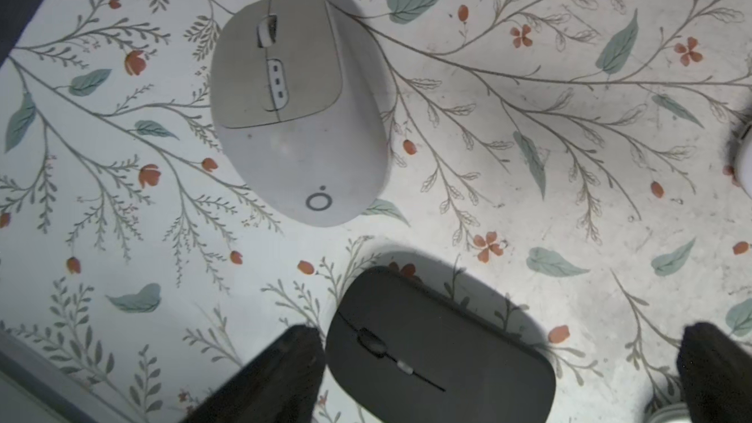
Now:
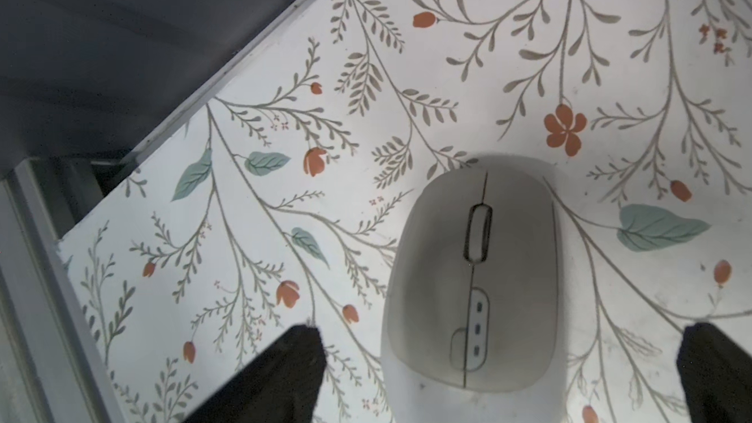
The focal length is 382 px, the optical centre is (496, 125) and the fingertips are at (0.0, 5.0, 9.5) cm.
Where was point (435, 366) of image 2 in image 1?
[253, 117]
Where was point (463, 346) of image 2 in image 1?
[270, 95]
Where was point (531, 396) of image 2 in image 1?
[335, 113]
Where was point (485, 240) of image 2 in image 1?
[272, 32]
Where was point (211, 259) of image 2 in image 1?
[65, 183]
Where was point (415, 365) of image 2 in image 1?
[240, 124]
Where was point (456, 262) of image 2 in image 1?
[252, 51]
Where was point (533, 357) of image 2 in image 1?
[327, 85]
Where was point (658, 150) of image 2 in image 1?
out of view
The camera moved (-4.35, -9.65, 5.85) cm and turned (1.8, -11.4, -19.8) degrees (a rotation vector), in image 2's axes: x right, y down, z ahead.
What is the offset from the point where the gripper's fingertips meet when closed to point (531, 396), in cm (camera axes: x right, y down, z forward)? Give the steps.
In image 1: (335, 113)
Lens distortion: small
Without the rotation = (335, 113) rotated by (-1.8, 11.4, 19.8) degrees = (428, 87)
Disparity in y = 87 - 396 = -309 px
Pixels from centre = 87 - 125 = -38 px
Depth = (focal length · move down - pixels from centre · move ahead) / disparity = (382 · (-9.65) - (-38) · 5.85) / (-309) = (-3686.3 - (-222.3)) / (-309) = -3464 / (-309) = 11.2 cm
Right of the camera ≈ 1.0 cm
Down from the camera ≈ 7.5 cm
Offset = (right, down, depth) - fingertips = (1.0, 7.5, 11.2) - (0.0, 5.0, 9.5) = (1.0, 2.5, 1.7) cm
Would closing now pinch that exact spot? no
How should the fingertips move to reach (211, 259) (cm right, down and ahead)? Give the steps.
In image 1: (65, 183)
Lens distortion: small
Without the rotation = (65, 183) rotated by (-1.8, 11.4, 19.8) degrees = (210, 71)
Disparity in y = 71 - 259 = -188 px
Pixels from centre = 71 - 125 = -54 px
Depth = (focal length · move down - pixels from centre · move ahead) / disparity = (382 · (-9.65) - (-54) · 5.85) / (-188) = (-3686.3 - (-315.9)) / (-188) = -3370.4 / (-188) = 17.9 cm
Right of the camera ≈ -13.4 cm
Down from the camera ≈ 5.9 cm
Offset = (right, down, depth) - fingertips = (-13.4, 5.9, 17.9) - (0.0, 5.0, 9.5) = (-13.4, 0.9, 8.4) cm
Would closing now pinch that exact spot? no
